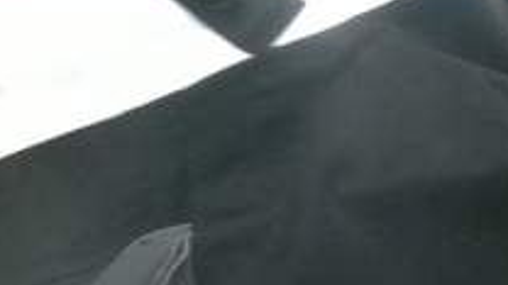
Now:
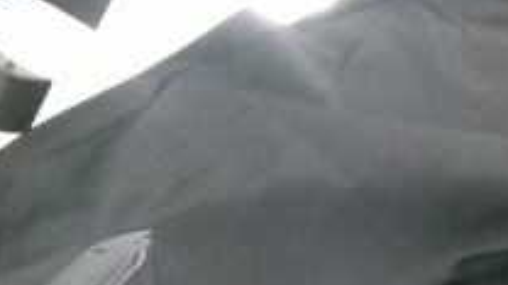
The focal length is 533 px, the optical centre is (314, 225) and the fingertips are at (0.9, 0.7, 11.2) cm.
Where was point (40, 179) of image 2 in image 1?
[231, 126]
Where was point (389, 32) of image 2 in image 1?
out of view
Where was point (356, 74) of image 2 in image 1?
out of view
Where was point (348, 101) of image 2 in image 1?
out of view
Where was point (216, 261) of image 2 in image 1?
[431, 248]
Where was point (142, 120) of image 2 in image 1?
[341, 79]
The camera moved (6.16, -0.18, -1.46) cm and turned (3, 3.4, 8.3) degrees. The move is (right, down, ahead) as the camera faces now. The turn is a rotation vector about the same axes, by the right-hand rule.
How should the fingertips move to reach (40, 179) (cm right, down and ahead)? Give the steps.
Same point in image 1: (231, 126)
Lens distortion: small
Corrected for the turn = (231, 126) rotated by (-3, -3.4, -8.3) degrees = (188, 169)
Shift in x = 188 − 40 = 148 px
Pixels from centre = 188 − 314 = -126 px
Depth = (focal length × move right − pixels from centre × move ahead) / shift = (533 × 6.16 − (-126) × (-1.46)) / 148 = (3283.28 − 183.96) / 148 = 3099.32 / 148 = 20.9 cm
Right of the camera = (x − centre x) × depth / focal length = (40 − 314) × 20.9 / 533 = -10.7 cm
Down from the camera = (y − centre y) × depth / focal length = (179 − 225) × 20.9 / 533 = -1.8 cm
From the fingertips = (right, down, depth) − fingertips = (-10.7, -1.8, 20.9) − (0.9, 0.7, 11.2) = (-11.6, -2.5, 9.7) cm
Would closing now pinch that exact spot? no
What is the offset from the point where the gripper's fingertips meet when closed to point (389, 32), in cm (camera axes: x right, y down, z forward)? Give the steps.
Same point in image 1: out of view, so can't triangulate
Estimated depth ≈ 25.0 cm
Right of the camera = (x − centre x) × depth / focal length = (389 − 314) × 25.0 / 533 = 3.5 cm
Down from the camera = (y − centre y) × depth / focal length = (32 − 225) × 25.0 / 533 = -9.1 cm
From the fingertips = (right, down, depth) − fingertips = (3.5, -9.1, 25.0) − (0.9, 0.7, 11.2) = (2.6, -9.8, 13.8) cm
Would closing now pinch that exact spot? no
